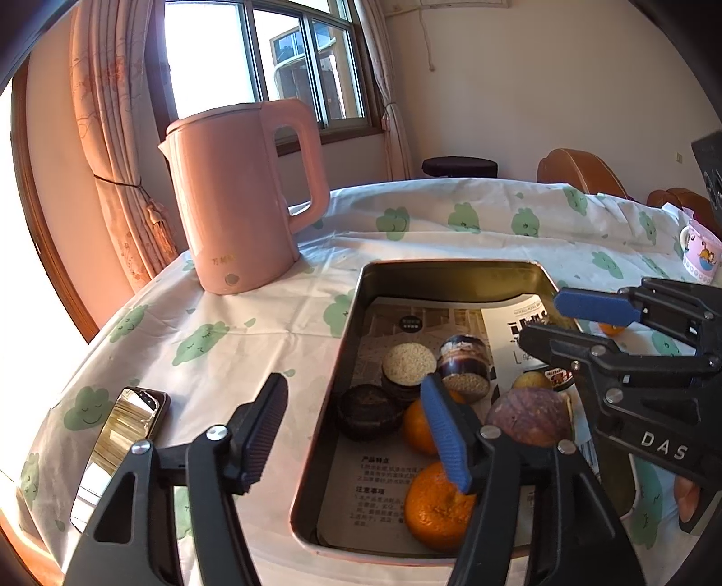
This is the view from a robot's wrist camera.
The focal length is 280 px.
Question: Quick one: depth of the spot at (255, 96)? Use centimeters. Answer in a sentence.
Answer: Relative to the camera, the spot at (255, 96) sits at a depth of 101.3 cm.

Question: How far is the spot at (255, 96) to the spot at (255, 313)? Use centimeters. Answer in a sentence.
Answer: A straight line from the spot at (255, 96) to the spot at (255, 313) would be 136.0 cm long.

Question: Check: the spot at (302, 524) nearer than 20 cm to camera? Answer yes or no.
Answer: Yes

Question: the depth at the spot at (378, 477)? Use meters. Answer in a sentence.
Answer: Measured from the camera, the spot at (378, 477) is 0.127 m away.

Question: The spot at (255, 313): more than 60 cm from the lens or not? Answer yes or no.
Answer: No

